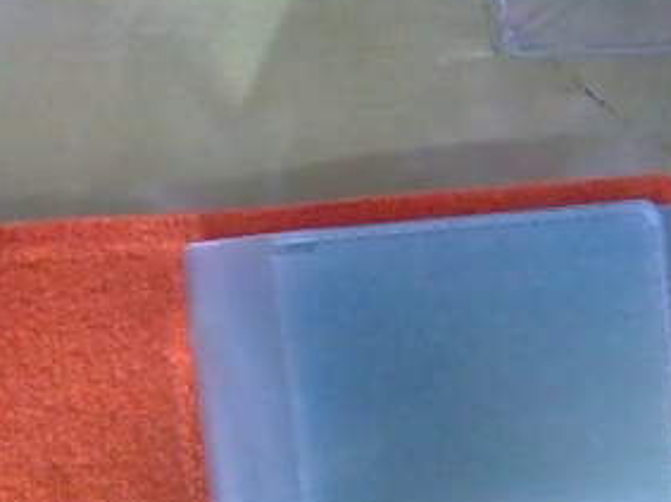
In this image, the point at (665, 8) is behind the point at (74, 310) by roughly 6 cm.
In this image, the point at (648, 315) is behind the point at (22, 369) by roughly 3 cm.
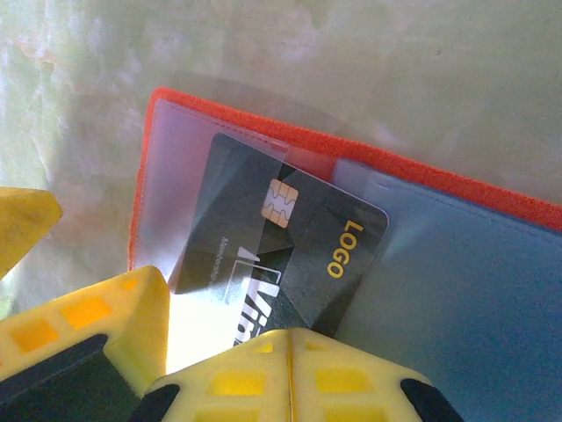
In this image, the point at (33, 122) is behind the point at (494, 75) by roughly 12 cm.
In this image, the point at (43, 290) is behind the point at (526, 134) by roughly 15 cm.
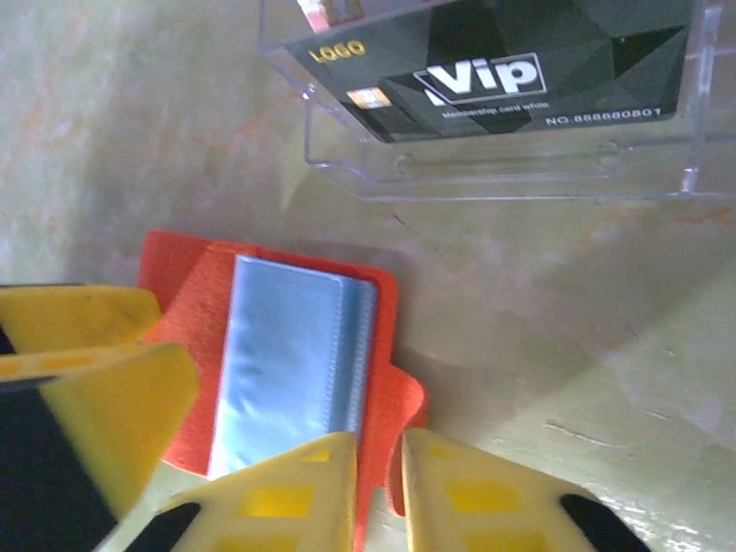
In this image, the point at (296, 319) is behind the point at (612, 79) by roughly 6 cm.
